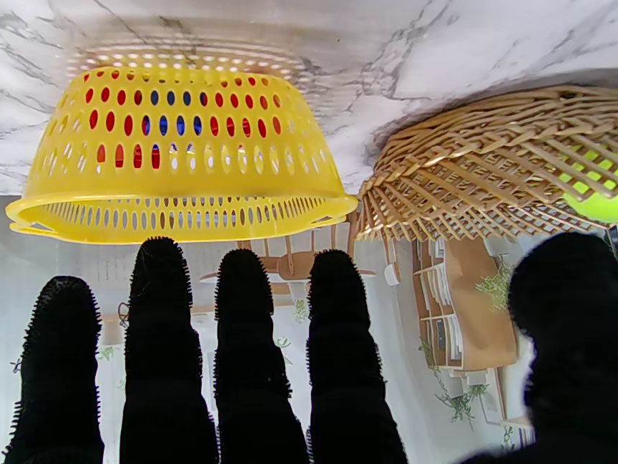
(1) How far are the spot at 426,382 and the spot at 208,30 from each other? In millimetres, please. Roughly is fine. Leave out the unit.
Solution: 938
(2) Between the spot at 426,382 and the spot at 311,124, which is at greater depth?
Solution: spot at 426,382
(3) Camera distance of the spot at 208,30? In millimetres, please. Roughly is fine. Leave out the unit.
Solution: 159
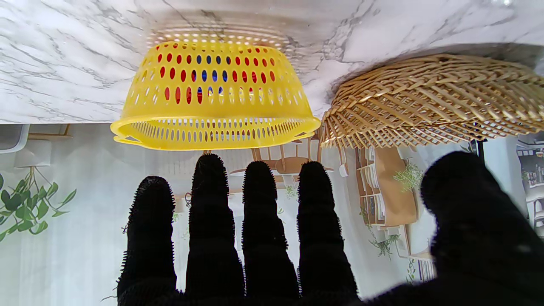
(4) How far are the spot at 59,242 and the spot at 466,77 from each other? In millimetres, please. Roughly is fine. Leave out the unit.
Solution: 781
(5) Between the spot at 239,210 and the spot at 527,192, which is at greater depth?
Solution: spot at 527,192
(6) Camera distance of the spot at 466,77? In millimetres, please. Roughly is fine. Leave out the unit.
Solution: 207
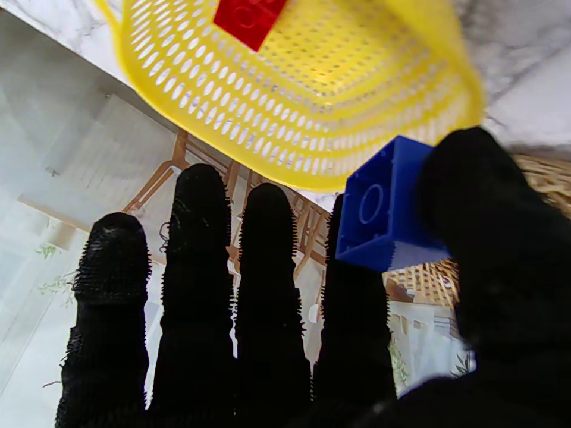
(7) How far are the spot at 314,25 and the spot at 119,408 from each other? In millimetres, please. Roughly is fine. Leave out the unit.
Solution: 203
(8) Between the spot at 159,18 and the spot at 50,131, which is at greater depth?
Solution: spot at 50,131
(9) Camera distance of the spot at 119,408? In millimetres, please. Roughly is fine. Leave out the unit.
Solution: 82
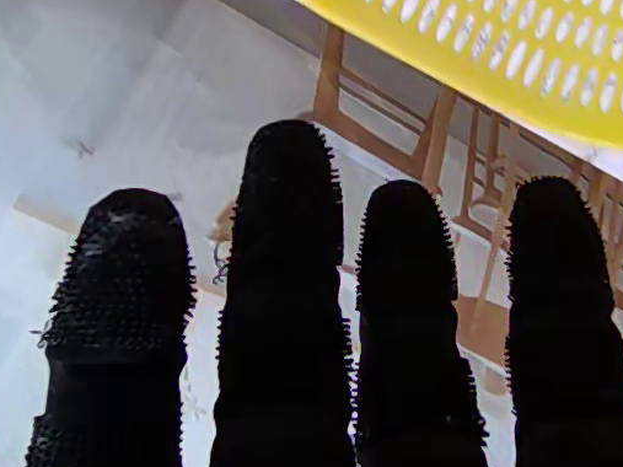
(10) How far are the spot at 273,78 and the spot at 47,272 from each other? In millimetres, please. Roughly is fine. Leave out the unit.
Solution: 247
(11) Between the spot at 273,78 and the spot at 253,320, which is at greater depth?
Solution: spot at 273,78
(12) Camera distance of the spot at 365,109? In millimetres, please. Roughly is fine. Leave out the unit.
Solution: 652
